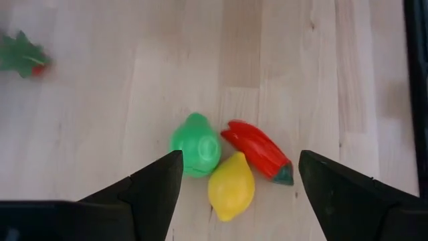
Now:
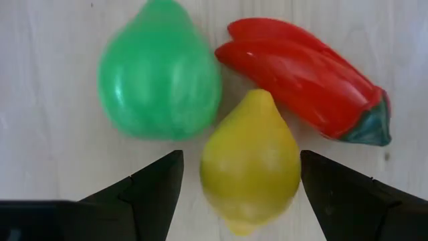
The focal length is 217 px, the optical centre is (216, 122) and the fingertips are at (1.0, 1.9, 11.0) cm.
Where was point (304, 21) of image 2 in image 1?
[262, 125]
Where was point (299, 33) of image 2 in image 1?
[258, 131]
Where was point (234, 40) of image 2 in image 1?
[230, 128]
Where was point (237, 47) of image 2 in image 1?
[232, 132]
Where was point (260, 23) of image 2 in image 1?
[242, 123]
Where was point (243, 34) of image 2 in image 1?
[234, 127]
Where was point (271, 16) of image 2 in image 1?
[247, 120]
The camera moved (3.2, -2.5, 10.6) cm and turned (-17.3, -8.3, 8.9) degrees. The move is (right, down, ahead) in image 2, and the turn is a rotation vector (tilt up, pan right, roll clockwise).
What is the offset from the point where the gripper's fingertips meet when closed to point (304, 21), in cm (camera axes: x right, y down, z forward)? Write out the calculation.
Same point in image 1: (262, 125)
Lens distortion: small
Without the rotation = (262, 125) rotated by (17.3, 8.3, -8.9) degrees = (294, 46)
Disparity in y = 46 − 21 = 25 px
Pixels from centre = 46 − 122 = -76 px
Depth = (focal length × move down − pixels from centre × move ahead) / disparity = (217 × (-2.5) − (-76) × 10.6) / 25 = (-542.5 − (-805.6)) / 25 = 263.1 / 25 = 10.5 cm
Right of the camera = (x − centre x) × depth / focal length = (304 − 216) × 10.5 / 217 = 4.3 cm
Down from the camera = (y − centre y) × depth / focal length = (21 − 122) × 10.5 / 217 = -4.9 cm
Offset = (right, down, depth) − fingertips = (4.3, -4.9, 10.5) − (1.0, 1.9, 11.0) = (3.3, -6.8, -0.5) cm
Would the fingertips close on that exact spot? no
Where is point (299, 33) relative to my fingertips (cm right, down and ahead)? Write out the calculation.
Same point in image 1: (258, 131)
Lens distortion: small
Without the rotation = (258, 131) rotated by (17.3, 8.3, -8.9) degrees = (290, 53)
Disparity in y = 53 − 33 = 20 px
Pixels from centre = 53 − 122 = -69 px
Depth = (focal length × move down − pixels from centre × move ahead) / disparity = (217 × (-2.5) − (-69) × 10.6) / 20 = (-542.5 − (-731.4)) / 20 = 188.9 / 20 = 9.4 cm
Right of the camera = (x − centre x) × depth / focal length = (299 − 216) × 9.4 / 217 = 3.6 cm
Down from the camera = (y − centre y) × depth / focal length = (33 − 122) × 9.4 / 217 = -3.9 cm
Offset = (right, down, depth) − fingertips = (3.6, -3.9, 9.4) − (1.0, 1.9, 11.0) = (2.6, -5.8, -1.6) cm
Would the fingertips close on that exact spot? no
